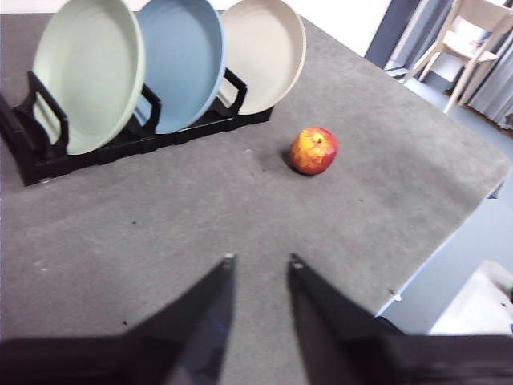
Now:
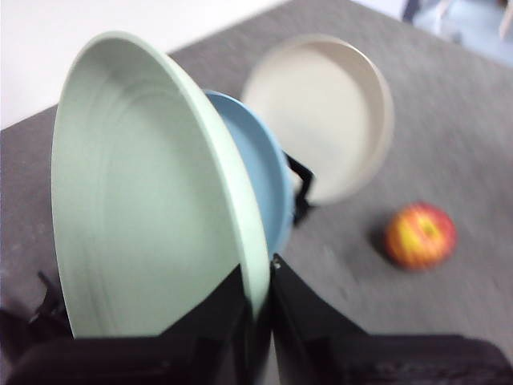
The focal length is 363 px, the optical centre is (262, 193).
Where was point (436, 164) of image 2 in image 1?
[342, 129]
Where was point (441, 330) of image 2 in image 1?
[314, 208]
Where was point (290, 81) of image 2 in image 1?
[247, 27]
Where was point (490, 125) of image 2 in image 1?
[389, 121]
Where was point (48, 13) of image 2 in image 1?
out of view
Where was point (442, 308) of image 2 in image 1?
[319, 199]
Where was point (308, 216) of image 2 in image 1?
[239, 127]
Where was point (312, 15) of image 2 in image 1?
hidden
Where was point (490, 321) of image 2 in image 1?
[350, 214]
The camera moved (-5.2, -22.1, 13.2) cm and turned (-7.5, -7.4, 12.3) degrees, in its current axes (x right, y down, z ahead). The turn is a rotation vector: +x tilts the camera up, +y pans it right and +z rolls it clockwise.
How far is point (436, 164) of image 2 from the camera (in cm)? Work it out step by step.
Same point in image 1: (342, 129)
Lens distortion: small
Corrected for the turn = (342, 129) rotated by (7.5, 7.4, -12.3) degrees = (374, 53)
Shift in y = 53 - 164 = -111 px
Pixels from centre = 53 - 193 = -140 px
Depth = (focal length * move down - pixels from centre * move ahead) / shift = (363 * (-22.1) - (-140) * 13.2) / (-111) = (-8022.3 - (-1848)) / (-111) = -6174.3 / (-111) = 55.6 cm
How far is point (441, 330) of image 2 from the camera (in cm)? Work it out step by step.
Same point in image 1: (314, 208)
Lens distortion: small
Corrected for the turn = (314, 208) rotated by (7.5, 7.4, -12.3) degrees = (360, 143)
Shift in y = 143 - 330 = -187 px
Pixels from centre = 143 - 193 = -50 px
Depth = (focal length * move down - pixels from centre * move ahead) / shift = (363 * (-22.1) - (-50) * 13.2) / (-187) = (-8022.3 - (-660)) / (-187) = -7362.3 / (-187) = 39.4 cm
